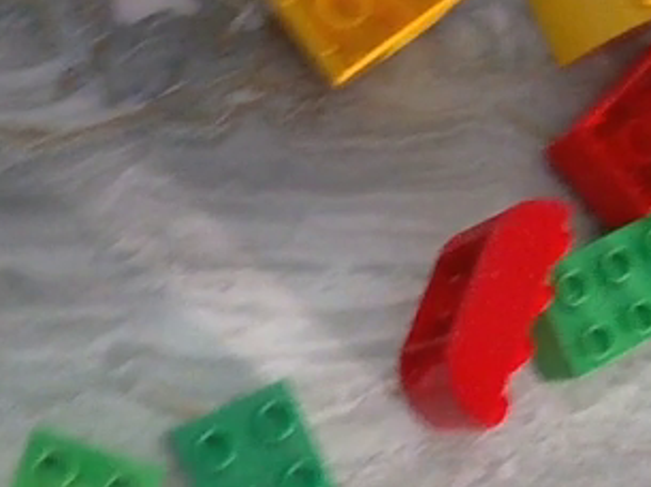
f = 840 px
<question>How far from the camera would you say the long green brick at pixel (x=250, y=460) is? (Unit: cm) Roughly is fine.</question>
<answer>Roughly 20 centimetres.</answer>
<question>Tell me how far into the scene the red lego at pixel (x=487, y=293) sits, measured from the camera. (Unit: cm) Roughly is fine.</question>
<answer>I'd estimate 21 centimetres.</answer>
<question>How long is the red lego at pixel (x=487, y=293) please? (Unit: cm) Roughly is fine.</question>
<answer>Roughly 6 centimetres.</answer>
